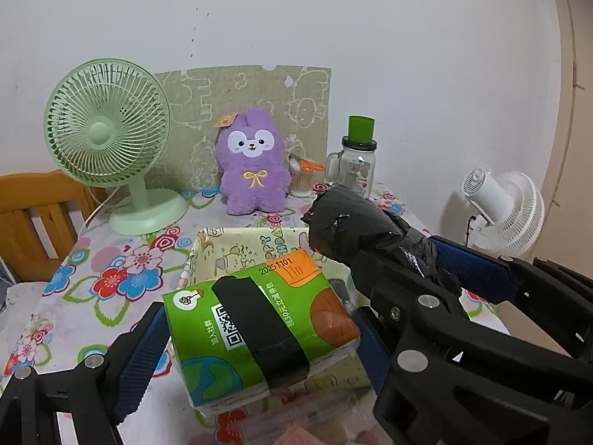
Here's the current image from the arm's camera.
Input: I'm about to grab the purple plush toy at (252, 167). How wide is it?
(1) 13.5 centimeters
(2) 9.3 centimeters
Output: 1
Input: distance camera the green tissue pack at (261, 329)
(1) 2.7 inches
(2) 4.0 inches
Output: 2
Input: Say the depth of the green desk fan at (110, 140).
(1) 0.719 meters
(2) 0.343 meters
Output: 2
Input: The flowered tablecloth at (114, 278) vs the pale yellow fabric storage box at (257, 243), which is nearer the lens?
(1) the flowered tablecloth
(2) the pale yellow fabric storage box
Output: 2
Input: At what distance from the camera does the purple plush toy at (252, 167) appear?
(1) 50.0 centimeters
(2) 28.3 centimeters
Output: 1
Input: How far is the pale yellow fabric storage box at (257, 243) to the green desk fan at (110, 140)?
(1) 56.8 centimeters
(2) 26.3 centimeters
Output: 2
